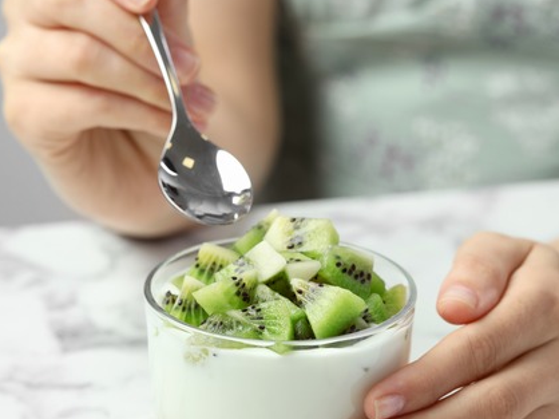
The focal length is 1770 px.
the kiwi cube near (301, 234) max extent = 27mm
distance camera to the white yogurt near (265, 391) = 640mm
the dessert in glass near (270, 359) camera depth = 633mm
real length of the chopped kiwi near (282, 287) = 90mm
true length of the glass rim near (258, 343) = 100mm
